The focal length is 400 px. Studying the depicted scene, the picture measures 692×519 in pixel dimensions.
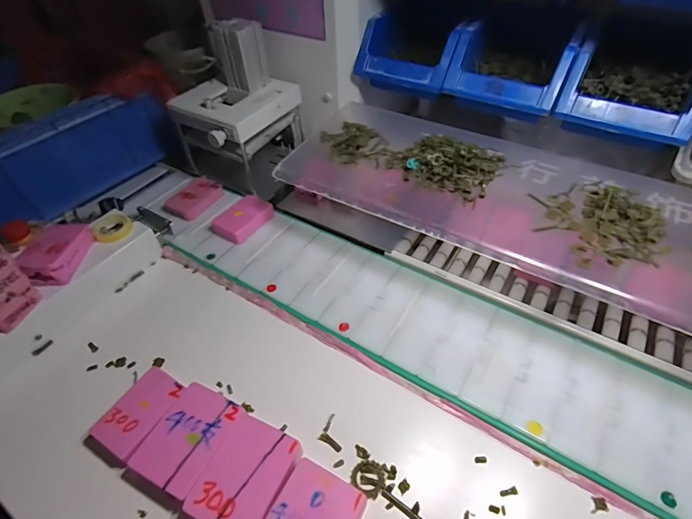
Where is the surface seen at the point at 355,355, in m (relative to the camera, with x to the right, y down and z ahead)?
(0.010, 0.094, 0.387)

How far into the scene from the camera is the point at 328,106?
1.852ft

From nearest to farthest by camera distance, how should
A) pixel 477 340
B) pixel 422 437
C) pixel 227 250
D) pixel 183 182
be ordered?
1. pixel 422 437
2. pixel 477 340
3. pixel 227 250
4. pixel 183 182

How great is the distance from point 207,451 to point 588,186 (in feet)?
1.351

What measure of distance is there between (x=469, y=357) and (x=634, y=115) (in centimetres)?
29.5

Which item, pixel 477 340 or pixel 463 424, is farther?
pixel 477 340

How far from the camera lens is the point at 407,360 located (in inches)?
14.85

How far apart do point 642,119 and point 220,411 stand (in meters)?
0.490

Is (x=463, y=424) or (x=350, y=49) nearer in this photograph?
(x=463, y=424)

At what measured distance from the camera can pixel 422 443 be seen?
332 mm

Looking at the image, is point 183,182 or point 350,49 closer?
point 350,49

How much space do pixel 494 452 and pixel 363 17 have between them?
50.0 cm

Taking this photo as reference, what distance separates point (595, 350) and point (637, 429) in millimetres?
74

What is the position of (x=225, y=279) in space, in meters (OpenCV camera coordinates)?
(-0.140, 0.023, 0.460)

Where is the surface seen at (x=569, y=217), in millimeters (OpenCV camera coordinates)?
(201, -38, 357)

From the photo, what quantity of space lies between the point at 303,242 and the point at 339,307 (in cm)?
10.8

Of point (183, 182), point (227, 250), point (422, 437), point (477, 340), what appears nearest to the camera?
point (422, 437)

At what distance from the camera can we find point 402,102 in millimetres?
708

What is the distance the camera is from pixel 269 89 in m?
0.535

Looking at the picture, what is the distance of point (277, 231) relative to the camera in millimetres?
501

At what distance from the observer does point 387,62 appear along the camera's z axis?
503 mm

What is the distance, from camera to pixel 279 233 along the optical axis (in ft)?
1.639

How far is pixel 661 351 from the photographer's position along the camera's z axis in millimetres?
385
